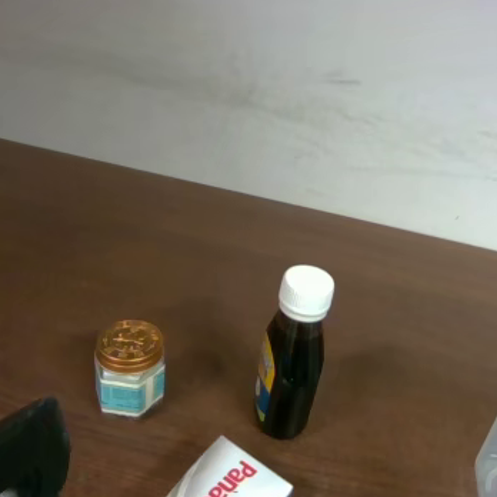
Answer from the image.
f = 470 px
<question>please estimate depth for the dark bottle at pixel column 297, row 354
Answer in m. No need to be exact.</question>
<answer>Around 0.27 m.</answer>
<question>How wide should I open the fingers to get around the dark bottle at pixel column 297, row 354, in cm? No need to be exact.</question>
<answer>Around 4 cm.</answer>
